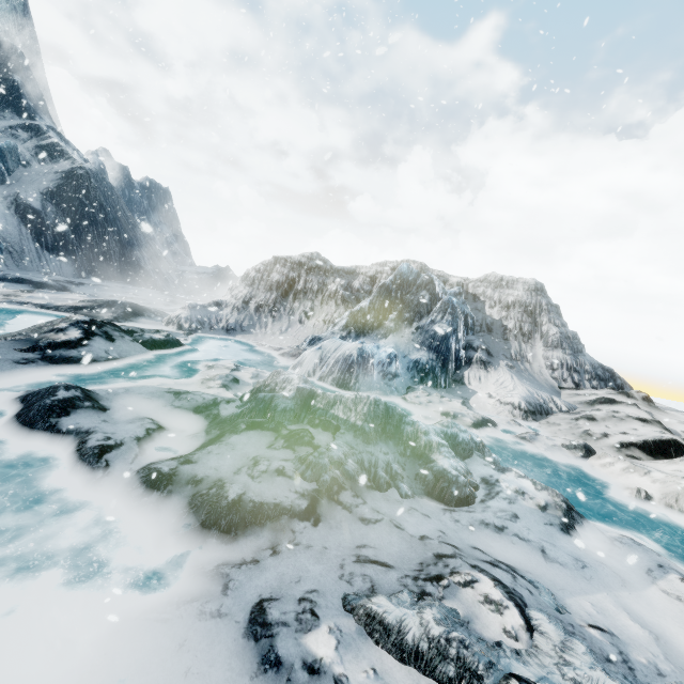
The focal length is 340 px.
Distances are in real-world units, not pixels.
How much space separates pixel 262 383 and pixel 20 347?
247 inches

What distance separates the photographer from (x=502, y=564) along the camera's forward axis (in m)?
4.16

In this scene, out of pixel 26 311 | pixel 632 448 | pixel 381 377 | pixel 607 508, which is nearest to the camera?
pixel 607 508

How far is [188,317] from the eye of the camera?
650 inches

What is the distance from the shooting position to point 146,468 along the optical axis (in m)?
4.81

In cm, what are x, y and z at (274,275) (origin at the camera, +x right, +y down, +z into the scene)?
(-396, -390, 1995)

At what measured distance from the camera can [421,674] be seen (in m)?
2.71

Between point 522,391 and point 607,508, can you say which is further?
point 522,391

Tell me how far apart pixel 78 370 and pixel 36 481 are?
15.6 ft

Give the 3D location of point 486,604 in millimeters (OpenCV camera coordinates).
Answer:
(1415, 2564, 3342)

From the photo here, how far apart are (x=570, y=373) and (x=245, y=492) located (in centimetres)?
1560

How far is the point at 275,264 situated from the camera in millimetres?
20438

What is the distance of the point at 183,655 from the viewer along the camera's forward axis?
2.74 m

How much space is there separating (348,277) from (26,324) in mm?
15217

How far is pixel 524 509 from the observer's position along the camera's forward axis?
18.1 feet

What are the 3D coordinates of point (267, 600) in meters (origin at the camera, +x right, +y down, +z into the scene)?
(-0.68, 2.38, 3.15)

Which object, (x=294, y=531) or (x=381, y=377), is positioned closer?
(x=294, y=531)

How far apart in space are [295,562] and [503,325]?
16206 mm

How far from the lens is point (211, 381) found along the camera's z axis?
29.6 feet

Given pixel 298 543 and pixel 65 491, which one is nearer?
pixel 298 543

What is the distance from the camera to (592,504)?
23.0 feet

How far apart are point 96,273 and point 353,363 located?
96.5 ft

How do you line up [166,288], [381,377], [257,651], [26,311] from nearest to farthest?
[257,651] → [381,377] → [26,311] → [166,288]
